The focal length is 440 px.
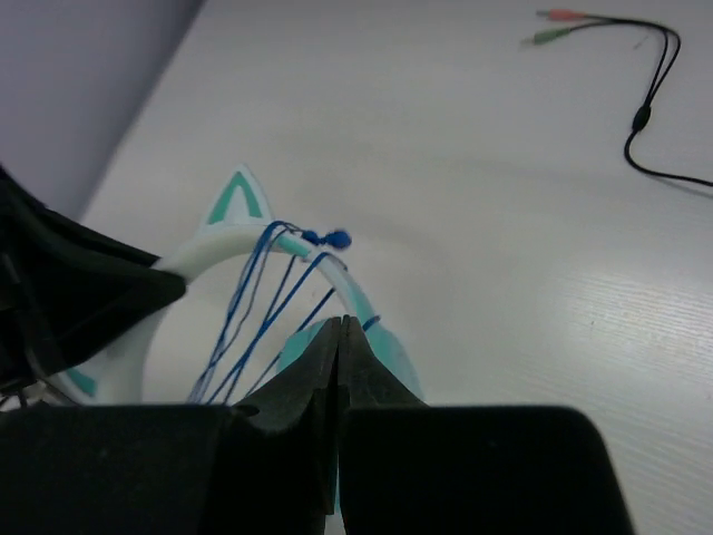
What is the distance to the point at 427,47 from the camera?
495 mm

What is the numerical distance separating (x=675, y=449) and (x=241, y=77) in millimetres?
628

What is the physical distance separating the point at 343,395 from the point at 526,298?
12.26 inches

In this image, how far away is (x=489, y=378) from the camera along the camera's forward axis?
35.1 cm

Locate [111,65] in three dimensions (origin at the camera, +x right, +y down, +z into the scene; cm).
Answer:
(-39.2, -32.7, 69.2)

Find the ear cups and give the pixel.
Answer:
[384, 357]

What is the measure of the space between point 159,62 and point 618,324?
79.5 cm

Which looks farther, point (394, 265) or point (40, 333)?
point (394, 265)

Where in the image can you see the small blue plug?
(335, 239)

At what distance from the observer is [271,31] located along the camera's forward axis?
620 millimetres

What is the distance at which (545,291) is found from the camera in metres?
0.357

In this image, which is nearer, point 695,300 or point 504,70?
point 695,300

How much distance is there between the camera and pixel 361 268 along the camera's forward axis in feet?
1.416

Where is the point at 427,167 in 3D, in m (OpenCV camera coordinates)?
(0.069, -0.103, 0.441)

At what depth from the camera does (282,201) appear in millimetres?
501

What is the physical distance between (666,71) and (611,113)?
5.5 cm

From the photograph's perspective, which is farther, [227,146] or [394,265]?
[227,146]

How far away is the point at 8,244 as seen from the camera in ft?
0.578

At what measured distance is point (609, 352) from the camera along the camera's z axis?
0.324 m
